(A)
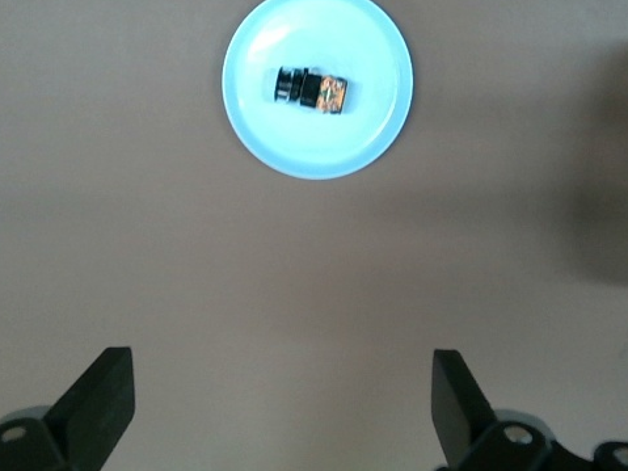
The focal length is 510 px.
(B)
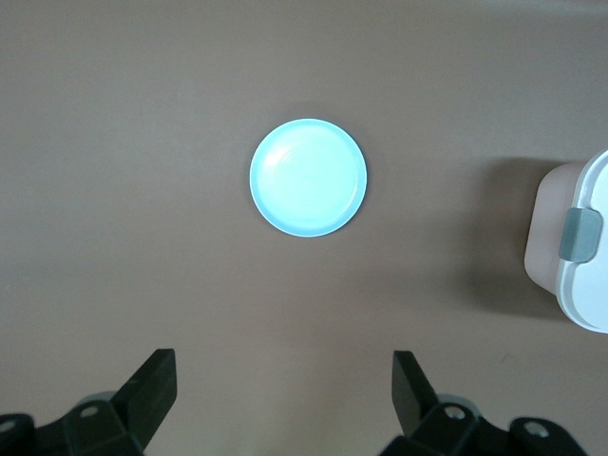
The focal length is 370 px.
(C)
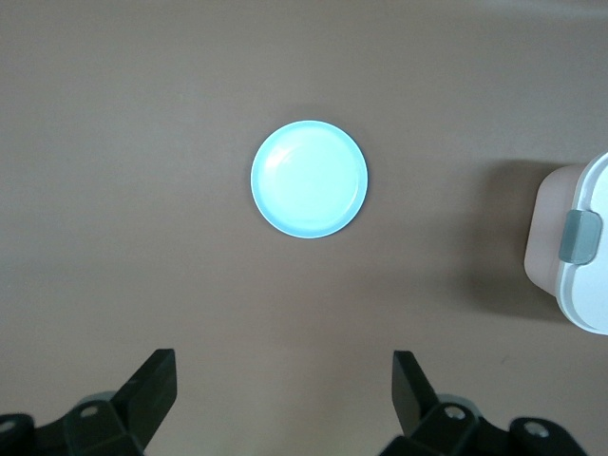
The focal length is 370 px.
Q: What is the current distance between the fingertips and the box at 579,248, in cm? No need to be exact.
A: The box at 579,248 sits 44 cm from the gripper's fingertips.
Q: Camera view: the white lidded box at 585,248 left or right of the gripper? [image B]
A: To bring the tool in line with the white lidded box at 585,248, nudge it right.
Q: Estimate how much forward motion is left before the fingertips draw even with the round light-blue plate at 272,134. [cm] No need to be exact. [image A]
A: Measured along the approach axis, the fingertips are short of the round light-blue plate at 272,134 by 36 cm.
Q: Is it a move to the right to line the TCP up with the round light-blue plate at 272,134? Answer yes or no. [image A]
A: no
